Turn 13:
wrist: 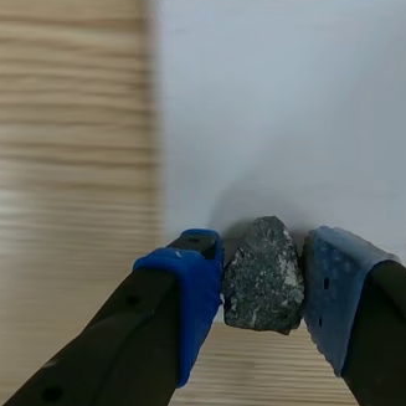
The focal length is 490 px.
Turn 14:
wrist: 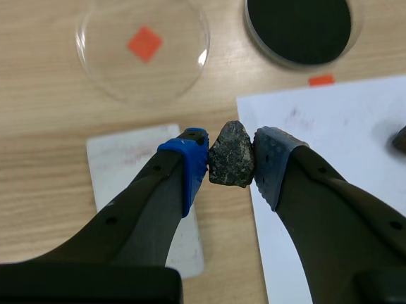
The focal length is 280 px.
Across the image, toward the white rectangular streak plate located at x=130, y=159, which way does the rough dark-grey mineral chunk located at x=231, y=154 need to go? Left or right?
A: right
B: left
B
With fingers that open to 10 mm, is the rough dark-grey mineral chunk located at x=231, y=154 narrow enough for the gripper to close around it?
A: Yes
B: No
B
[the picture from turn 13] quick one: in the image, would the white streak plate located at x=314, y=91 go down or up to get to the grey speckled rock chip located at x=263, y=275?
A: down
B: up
A
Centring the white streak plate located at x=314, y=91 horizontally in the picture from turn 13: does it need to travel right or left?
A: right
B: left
B
